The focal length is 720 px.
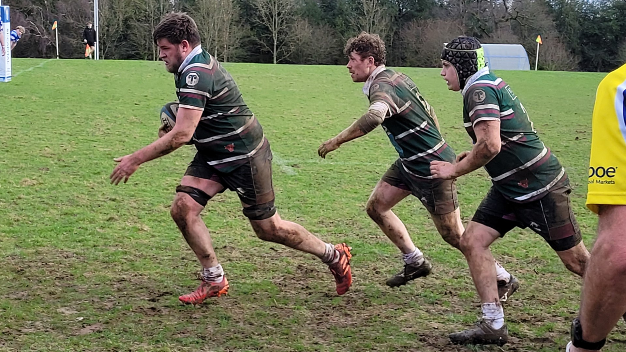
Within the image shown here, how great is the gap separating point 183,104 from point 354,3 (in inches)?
1912

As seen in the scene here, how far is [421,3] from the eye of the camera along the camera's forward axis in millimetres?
52656

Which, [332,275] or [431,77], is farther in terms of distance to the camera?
[431,77]

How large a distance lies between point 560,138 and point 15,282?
34.7 ft

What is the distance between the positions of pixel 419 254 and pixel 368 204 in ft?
1.83

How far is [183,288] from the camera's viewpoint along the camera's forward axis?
552 centimetres

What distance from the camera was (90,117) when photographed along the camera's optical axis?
46.3ft

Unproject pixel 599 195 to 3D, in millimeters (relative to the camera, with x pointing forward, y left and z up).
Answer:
(2508, -998, -69)

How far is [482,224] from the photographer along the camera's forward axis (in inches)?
181

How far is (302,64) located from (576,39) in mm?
19307

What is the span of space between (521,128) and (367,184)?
4.97m

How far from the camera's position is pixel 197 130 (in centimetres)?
509

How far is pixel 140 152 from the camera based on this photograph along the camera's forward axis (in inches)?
183

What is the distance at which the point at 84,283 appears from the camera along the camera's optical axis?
5.55 m

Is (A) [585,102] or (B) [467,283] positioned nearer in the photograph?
(B) [467,283]

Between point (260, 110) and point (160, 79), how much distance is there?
22.6ft

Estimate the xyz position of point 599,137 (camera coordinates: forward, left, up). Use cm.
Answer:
(255, -101, 14)

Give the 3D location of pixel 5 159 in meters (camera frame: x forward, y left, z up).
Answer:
(10.08, 4.31, 0.23)

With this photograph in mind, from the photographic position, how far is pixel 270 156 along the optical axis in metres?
5.34

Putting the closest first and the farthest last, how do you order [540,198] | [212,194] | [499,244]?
1. [540,198]
2. [212,194]
3. [499,244]

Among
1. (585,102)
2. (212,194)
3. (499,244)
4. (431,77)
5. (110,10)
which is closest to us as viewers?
(212,194)

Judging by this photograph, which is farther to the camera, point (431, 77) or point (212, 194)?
point (431, 77)

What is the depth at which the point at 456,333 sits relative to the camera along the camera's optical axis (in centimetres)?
452
